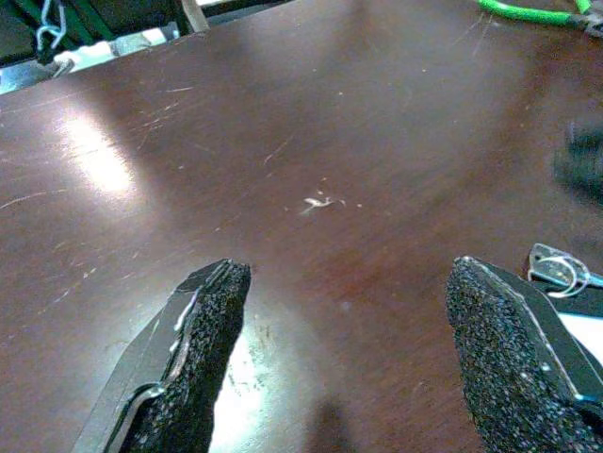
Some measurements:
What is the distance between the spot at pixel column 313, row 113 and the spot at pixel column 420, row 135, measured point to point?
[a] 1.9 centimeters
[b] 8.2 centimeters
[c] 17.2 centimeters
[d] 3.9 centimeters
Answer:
b
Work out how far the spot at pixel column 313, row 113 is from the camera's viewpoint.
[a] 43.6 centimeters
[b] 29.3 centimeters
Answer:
b
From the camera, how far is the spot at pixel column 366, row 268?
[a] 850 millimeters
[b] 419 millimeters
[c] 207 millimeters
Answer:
c
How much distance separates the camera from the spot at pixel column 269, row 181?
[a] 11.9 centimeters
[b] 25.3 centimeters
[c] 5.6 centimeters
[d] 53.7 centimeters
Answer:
b
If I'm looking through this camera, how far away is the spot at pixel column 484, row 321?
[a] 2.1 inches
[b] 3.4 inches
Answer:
b
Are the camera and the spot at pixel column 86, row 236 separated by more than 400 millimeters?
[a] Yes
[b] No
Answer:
b
